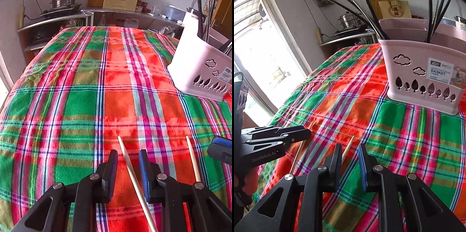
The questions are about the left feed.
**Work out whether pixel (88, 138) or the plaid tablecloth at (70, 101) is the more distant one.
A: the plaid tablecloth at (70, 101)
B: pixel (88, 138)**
A

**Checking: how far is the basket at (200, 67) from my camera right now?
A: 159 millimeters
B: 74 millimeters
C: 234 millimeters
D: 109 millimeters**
A

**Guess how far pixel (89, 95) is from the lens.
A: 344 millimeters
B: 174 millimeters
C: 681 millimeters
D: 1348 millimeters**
B

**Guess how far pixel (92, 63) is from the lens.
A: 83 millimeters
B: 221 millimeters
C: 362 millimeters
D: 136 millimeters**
B

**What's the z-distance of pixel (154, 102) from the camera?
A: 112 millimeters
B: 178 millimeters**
B

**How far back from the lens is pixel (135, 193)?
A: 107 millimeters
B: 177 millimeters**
A

